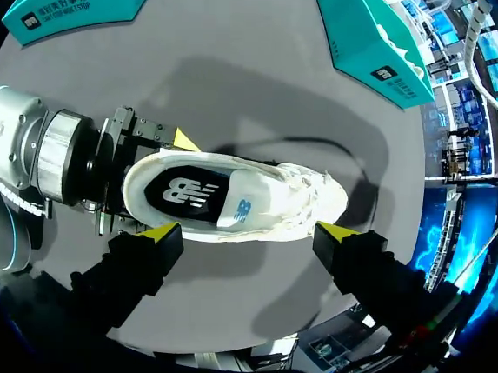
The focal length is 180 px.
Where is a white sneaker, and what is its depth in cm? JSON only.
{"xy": [249, 206], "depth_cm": 15.8}
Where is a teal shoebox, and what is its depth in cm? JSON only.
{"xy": [362, 63], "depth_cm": 29.1}
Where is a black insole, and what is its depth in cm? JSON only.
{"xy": [183, 191], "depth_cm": 18.9}
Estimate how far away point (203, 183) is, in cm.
19.8
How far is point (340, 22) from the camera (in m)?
0.29
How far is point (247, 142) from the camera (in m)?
0.26
